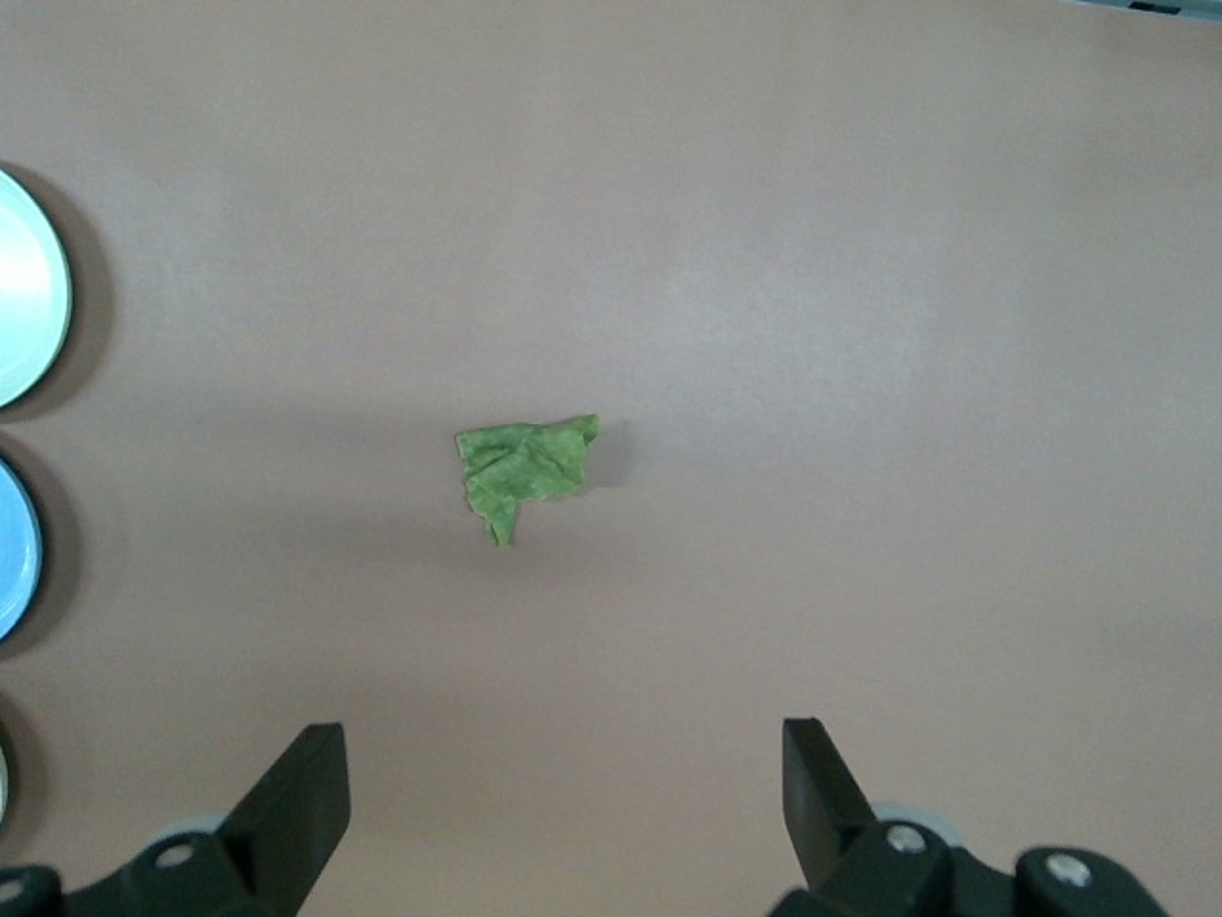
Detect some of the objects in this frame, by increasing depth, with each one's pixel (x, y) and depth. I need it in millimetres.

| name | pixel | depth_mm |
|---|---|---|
| light cyan plate | [35, 298] | 546 |
| green cloth | [506, 467] | 556 |
| light cyan plate | [20, 530] | 563 |

